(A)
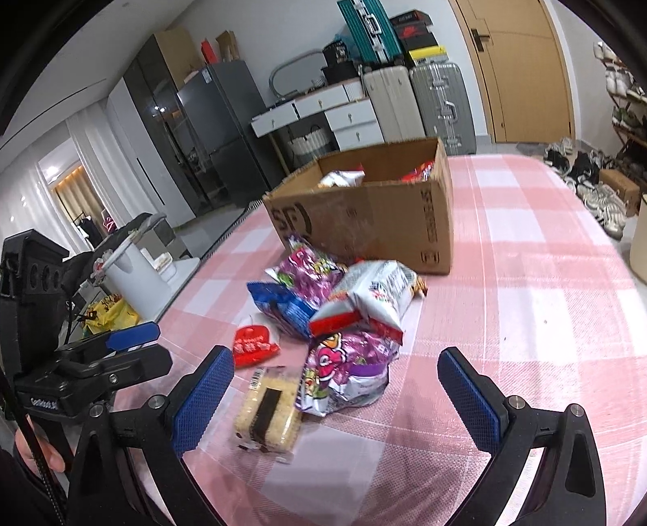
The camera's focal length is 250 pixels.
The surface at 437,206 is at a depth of 0.217 metres.
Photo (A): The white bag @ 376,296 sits 0.209 metres from the camera.
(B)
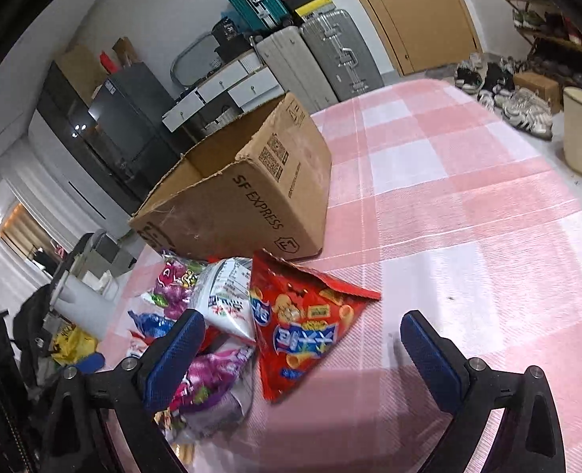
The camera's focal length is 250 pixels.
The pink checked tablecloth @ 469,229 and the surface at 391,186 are 0.102 metres apart.
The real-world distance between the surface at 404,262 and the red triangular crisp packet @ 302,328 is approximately 0.101 metres.
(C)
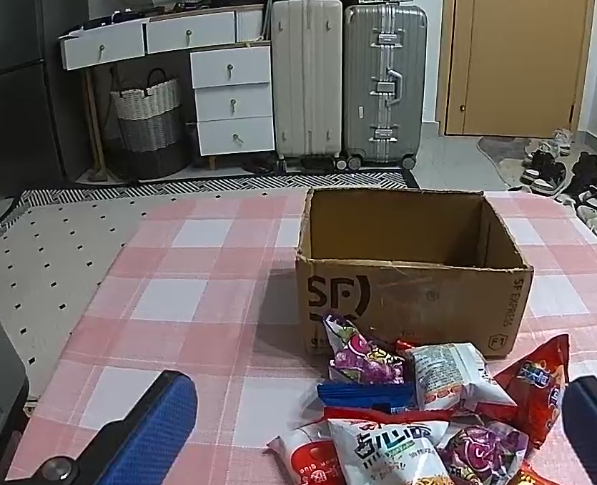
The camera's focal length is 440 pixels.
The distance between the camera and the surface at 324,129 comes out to 2.590 metres.
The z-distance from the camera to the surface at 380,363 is 0.385 metres.
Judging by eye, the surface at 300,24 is 2.267 metres from the camera.
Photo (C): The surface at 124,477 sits 0.081 metres from the camera.
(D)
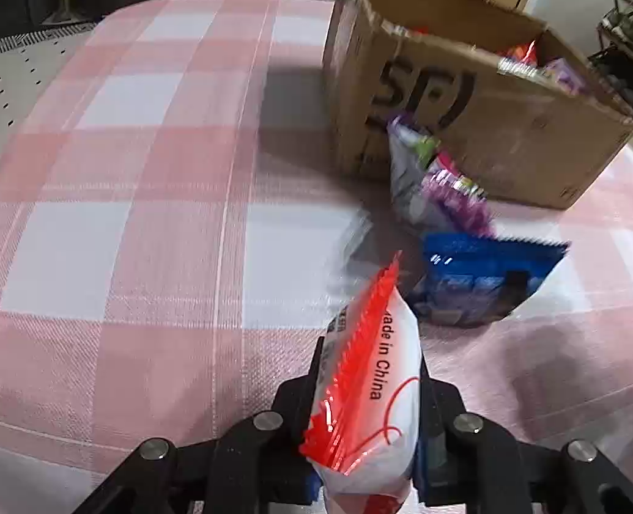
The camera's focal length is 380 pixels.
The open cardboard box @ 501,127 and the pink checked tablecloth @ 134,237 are 0.262 metres apart.
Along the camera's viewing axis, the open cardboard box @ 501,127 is 0.231 metres out.
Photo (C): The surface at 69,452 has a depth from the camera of 0.385 metres.
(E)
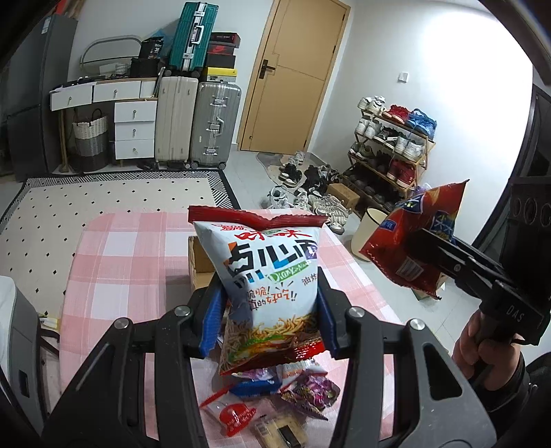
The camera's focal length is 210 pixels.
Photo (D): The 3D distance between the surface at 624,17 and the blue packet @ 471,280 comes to 2.609 metres.
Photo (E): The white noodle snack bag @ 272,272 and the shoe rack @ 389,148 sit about 2.232 metres from each other.
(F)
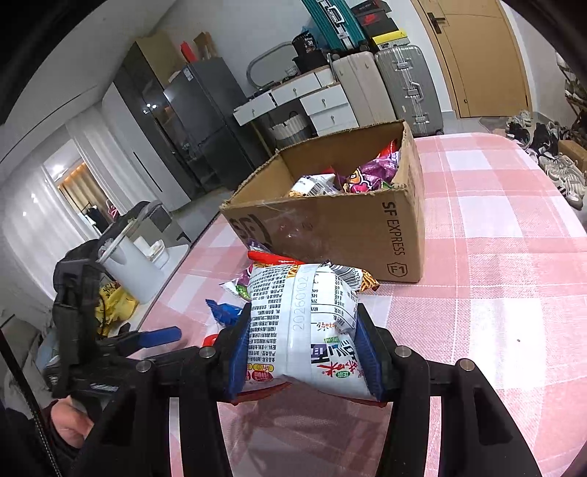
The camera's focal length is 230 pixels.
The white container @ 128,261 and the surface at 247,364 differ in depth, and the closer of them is the surface at 247,364.
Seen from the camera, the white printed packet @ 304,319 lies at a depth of 0.100 metres.
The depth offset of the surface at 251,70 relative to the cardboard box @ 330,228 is 1.812 metres.
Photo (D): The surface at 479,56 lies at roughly 0.190 metres from the camera.
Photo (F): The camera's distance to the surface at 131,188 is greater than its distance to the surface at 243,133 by 0.682 metres.
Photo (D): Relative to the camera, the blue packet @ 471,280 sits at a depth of 0.176 metres.
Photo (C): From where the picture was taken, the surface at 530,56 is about 2.831 metres away.
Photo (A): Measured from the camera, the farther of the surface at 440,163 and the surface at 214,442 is the surface at 440,163.
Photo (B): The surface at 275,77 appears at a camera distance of 1.934 metres.
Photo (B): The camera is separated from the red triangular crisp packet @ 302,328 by 0.138 metres.
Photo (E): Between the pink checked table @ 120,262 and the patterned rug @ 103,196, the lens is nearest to the pink checked table.
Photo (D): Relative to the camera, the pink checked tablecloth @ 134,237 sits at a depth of 0.233 metres.
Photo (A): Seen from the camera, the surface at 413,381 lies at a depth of 0.192 metres.
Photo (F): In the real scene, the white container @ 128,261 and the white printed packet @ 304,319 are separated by 0.880 metres, point to point.
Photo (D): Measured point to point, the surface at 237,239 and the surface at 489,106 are 0.188 metres apart.
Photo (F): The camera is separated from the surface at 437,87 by 1.718 metres.
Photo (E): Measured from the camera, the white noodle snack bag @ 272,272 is 0.089 metres away.
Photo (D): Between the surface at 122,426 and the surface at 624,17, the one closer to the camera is the surface at 122,426.
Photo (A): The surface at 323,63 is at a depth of 1.971 metres.
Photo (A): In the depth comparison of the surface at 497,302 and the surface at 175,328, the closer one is the surface at 497,302.
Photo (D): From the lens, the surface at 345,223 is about 0.264 metres away.
